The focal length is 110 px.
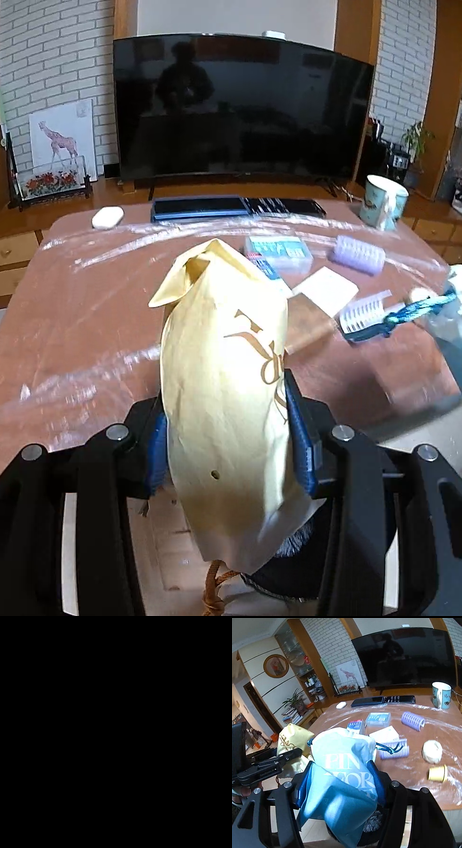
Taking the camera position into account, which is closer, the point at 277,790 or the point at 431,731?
the point at 277,790

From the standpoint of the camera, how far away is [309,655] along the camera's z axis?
144.3 cm

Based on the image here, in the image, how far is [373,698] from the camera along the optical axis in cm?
50.0

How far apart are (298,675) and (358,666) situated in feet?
3.95

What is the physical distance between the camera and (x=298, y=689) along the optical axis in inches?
75.08

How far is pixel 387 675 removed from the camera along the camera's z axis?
115.5cm

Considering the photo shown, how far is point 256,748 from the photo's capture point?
309.3cm

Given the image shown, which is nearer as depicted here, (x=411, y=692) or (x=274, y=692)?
(x=411, y=692)

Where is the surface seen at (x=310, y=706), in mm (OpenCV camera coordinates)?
(-715, -529, 2046)

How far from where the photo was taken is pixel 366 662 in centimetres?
112.8

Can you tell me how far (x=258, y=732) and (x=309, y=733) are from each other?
12.060 feet

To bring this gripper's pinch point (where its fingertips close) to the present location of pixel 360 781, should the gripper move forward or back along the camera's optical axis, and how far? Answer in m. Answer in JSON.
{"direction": "back", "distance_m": 0.045}

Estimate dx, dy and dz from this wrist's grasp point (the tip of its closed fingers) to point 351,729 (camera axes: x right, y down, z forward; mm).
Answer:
(20, -50, 191)

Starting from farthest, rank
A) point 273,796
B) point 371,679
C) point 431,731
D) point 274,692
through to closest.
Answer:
point 274,692, point 371,679, point 431,731, point 273,796

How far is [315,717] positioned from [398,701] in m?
1.73

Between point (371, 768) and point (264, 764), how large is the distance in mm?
172

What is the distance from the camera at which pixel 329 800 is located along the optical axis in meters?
0.07

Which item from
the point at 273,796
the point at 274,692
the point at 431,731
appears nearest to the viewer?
the point at 273,796

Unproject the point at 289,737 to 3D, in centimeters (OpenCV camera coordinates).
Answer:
(-11.6, 0.9, 19.9)

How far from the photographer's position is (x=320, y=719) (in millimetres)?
575

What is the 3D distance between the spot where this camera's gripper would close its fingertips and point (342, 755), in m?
0.04

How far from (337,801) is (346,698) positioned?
1.62 meters

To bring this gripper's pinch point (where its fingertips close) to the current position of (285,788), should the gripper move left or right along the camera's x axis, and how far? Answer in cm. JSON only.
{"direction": "left", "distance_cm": 4.0}

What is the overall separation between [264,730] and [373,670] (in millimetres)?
3274

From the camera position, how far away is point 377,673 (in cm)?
118.1

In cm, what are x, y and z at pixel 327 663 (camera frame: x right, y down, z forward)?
(-35.1, -130.6, 170.1)

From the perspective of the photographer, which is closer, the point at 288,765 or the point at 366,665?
the point at 288,765
